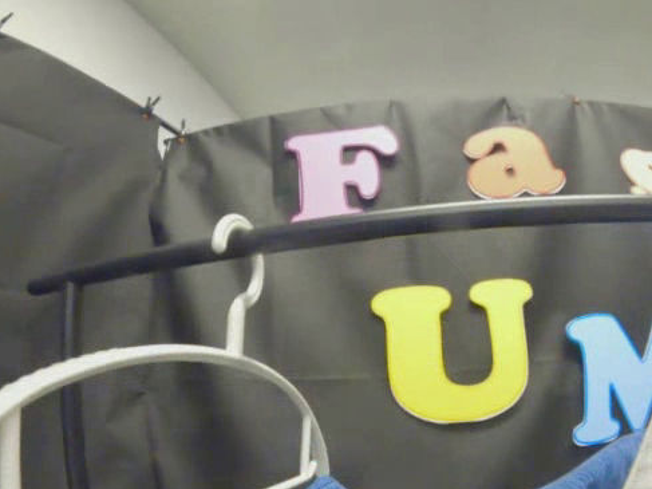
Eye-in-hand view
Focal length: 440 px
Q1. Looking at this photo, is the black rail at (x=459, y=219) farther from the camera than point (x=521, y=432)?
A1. no

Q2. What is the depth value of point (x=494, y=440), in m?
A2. 0.689 metres

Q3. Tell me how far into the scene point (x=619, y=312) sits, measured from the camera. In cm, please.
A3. 76.5 centimetres

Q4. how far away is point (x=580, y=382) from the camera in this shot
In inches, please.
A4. 28.0 inches

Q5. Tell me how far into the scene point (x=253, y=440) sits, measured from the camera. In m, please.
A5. 0.732 metres

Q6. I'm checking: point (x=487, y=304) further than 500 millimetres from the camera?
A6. yes

